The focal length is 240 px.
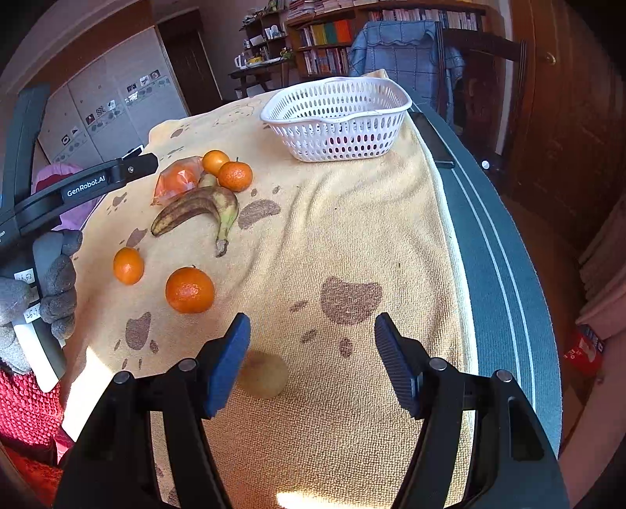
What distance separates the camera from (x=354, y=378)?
13.1 cm

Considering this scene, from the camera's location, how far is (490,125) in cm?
72.1

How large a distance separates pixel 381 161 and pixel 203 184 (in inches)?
8.38

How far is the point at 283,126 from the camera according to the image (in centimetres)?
21.3

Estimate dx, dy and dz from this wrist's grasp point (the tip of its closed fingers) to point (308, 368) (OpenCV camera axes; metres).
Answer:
(-0.002, 0.033, 0.010)

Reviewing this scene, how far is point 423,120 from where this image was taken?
30.3 cm

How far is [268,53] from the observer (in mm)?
1847

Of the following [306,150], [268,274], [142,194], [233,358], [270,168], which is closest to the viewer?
[233,358]

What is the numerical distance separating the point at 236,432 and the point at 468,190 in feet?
0.970

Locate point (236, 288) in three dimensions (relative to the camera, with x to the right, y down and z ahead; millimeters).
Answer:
(-59, 26, 186)

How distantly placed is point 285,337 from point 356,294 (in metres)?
0.057

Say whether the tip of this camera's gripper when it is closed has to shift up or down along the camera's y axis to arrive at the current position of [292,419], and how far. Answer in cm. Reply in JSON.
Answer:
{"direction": "down", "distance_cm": 5.8}

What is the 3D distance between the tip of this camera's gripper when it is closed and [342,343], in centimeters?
3.2

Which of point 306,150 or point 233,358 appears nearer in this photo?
point 233,358

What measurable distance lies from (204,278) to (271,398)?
10.1 centimetres

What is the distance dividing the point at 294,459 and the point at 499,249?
22.2 cm

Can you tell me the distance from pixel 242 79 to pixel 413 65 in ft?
7.928

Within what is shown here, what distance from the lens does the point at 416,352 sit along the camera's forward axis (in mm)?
81

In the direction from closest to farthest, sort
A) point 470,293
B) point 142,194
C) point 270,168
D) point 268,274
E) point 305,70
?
point 470,293 → point 268,274 → point 270,168 → point 142,194 → point 305,70

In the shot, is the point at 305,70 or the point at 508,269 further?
the point at 305,70

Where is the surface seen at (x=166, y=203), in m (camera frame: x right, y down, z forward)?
(-0.190, -0.070, 0.273)

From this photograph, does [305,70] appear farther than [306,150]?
Yes

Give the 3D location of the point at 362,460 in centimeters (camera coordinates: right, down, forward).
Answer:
(2.8, 10.9, 9.3)

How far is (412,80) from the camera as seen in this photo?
834 mm

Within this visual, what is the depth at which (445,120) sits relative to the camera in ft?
2.812

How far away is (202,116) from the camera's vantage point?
1.703 ft

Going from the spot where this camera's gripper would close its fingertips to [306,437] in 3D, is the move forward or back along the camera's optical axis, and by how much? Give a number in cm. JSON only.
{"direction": "back", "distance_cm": 2.1}
